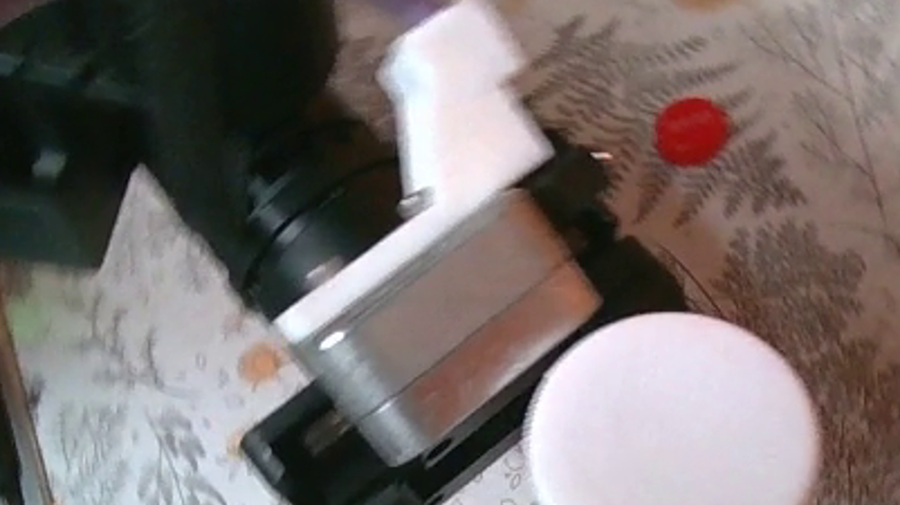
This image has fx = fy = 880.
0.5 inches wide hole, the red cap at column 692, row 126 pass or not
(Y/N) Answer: N.
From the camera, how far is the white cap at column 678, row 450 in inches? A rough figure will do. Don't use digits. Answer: Four inches.
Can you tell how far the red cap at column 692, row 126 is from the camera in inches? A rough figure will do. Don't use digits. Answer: Fifteen inches.
